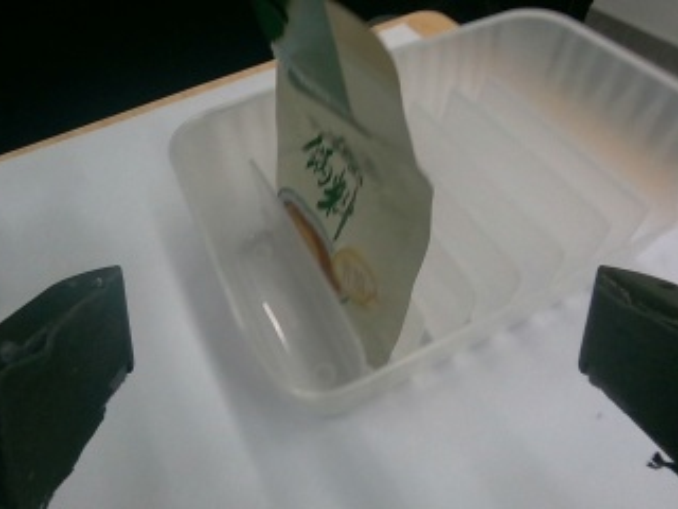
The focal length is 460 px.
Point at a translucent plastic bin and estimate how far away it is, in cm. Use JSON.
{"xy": [522, 68], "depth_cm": 28.5}
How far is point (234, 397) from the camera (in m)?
0.237
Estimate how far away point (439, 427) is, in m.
0.221
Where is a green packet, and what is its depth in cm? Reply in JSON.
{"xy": [354, 187], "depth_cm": 18.1}
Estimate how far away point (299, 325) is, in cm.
25.7
